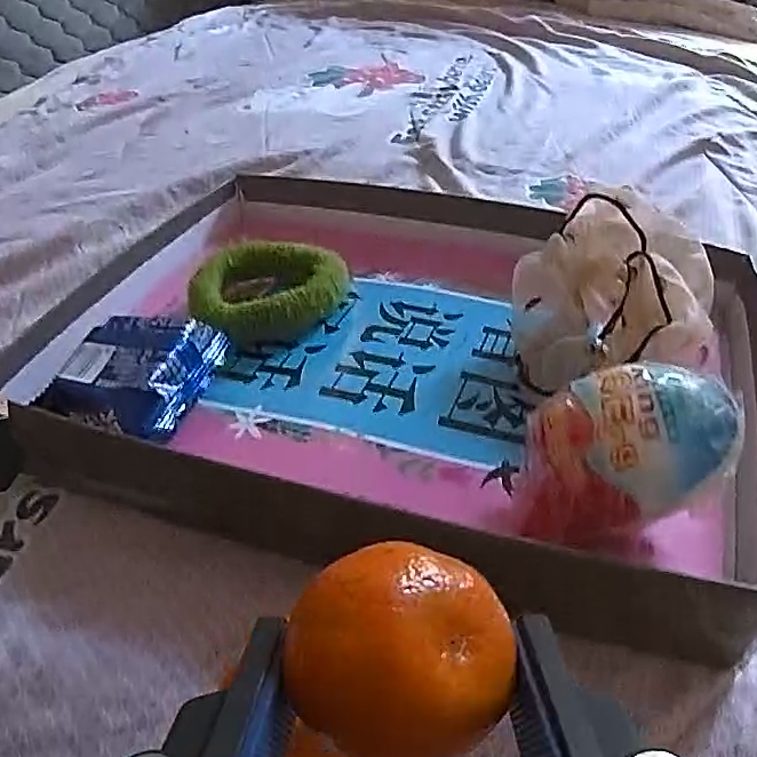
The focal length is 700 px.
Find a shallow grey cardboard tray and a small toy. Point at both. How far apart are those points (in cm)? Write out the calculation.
Shallow grey cardboard tray: at (599, 597), depth ≈ 19.1 cm
Small toy: at (631, 443), depth ≈ 19.0 cm
Offset across the image ≈ 4.4 cm
Depth offset = 19.1 - 19.0 = 0.1 cm
Total distance = √(offset across the image² + depth offset²) = √(4.4² + 0.1²) = 4.4 cm
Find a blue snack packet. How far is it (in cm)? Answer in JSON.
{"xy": [136, 375], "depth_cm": 25.0}
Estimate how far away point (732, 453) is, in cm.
19.1
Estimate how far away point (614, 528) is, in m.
0.202
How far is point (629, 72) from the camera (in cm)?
63.8
